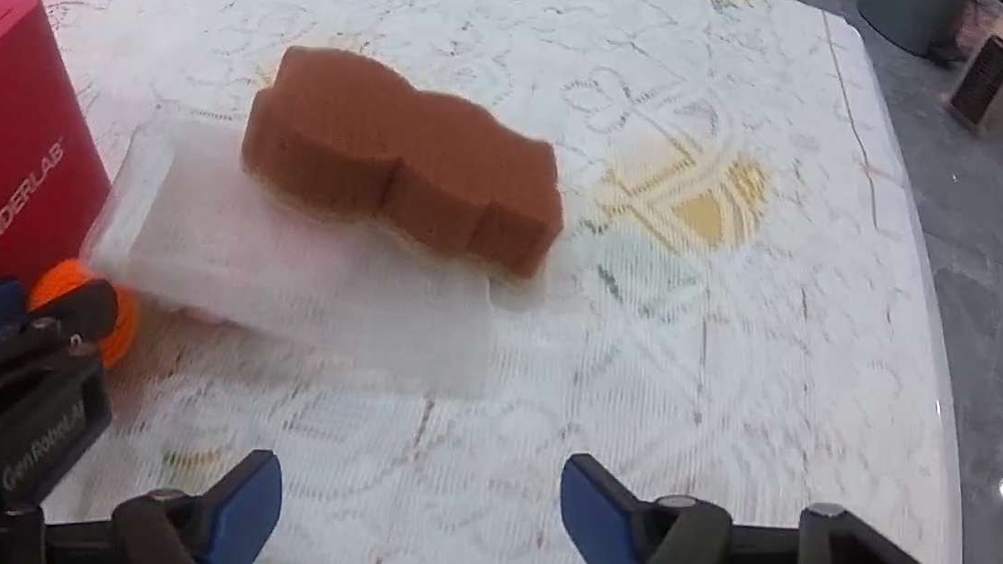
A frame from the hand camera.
Tell me the actual length of the brown sponge at (403, 168). [centimeters]

11.7

